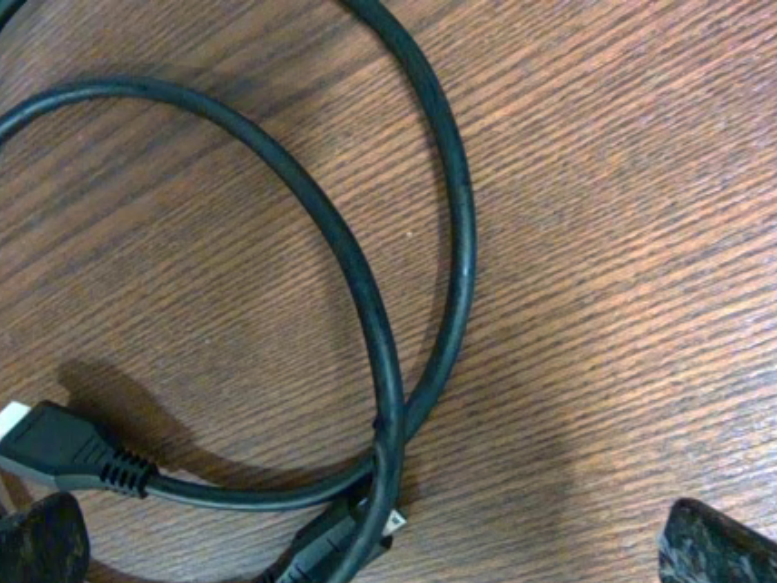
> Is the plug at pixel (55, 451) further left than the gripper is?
Yes
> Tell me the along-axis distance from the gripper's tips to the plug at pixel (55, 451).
Around 6.1 centimetres
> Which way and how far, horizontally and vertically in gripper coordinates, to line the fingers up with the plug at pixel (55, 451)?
Left 8.9 centimetres; down 2.8 centimetres
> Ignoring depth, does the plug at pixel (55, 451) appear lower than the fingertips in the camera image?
No
